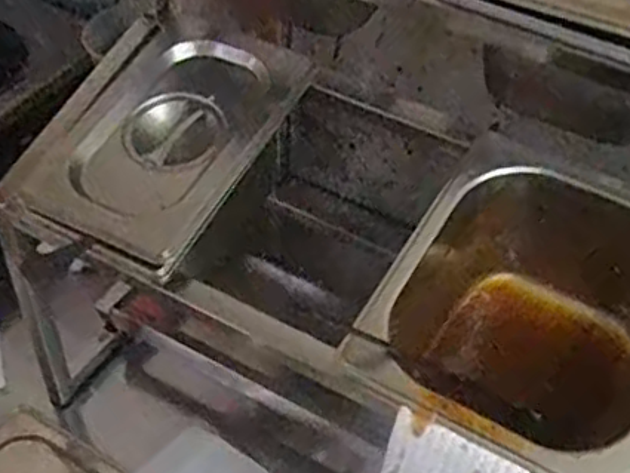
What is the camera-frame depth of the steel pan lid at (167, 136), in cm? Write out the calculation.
Edge pixels: (241, 36), (89, 239)
Real size parallel to the image plane ≈ 15.6 cm
Size in the image = √((241 − 89)² + (239 − 36)²) = 254 px
Focal length ≈ 830 px
Distance = focal length × real size / size in the image = 830 × 15.6 / 254 = 51.0 cm
